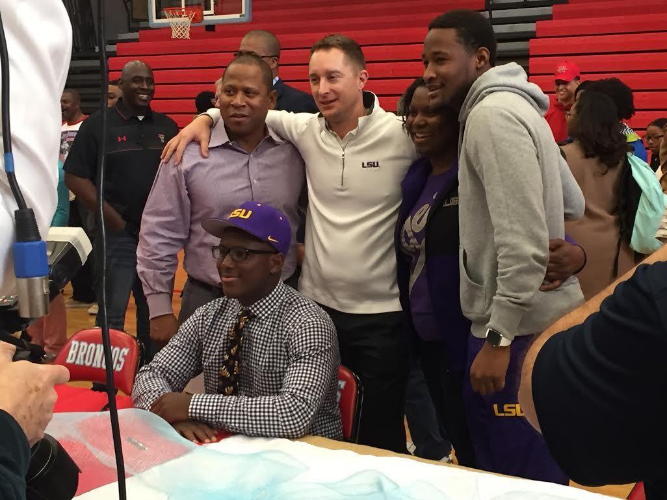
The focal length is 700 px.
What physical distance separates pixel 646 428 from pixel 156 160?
3.65 meters

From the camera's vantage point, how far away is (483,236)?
2002 mm

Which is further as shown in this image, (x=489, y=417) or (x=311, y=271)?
(x=311, y=271)

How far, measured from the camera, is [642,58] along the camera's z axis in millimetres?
8242

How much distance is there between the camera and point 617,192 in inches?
113

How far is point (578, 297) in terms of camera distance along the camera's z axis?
2.07 meters

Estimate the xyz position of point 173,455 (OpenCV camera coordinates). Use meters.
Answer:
(-0.38, 0.49, 1.67)

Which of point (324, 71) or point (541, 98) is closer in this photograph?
point (541, 98)

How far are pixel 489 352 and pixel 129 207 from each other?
8.68ft

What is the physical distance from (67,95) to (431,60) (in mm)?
4551

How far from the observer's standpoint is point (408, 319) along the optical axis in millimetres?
2400

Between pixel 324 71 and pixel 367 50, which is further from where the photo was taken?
pixel 367 50

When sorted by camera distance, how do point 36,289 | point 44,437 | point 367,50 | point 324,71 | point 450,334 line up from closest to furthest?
1. point 36,289
2. point 44,437
3. point 450,334
4. point 324,71
5. point 367,50

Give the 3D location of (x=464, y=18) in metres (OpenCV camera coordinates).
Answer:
(0.40, -0.71, 2.14)

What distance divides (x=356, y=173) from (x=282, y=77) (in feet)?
24.9

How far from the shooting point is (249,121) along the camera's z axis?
2615mm

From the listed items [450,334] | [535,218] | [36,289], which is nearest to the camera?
[36,289]

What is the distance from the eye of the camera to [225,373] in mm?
2211

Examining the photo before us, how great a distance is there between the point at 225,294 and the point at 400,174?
0.77 meters

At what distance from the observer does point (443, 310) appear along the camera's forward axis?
7.29 ft

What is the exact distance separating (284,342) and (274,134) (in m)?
0.93

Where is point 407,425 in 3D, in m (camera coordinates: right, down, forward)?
(0.38, 0.91, 3.61)

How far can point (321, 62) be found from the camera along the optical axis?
2625 mm
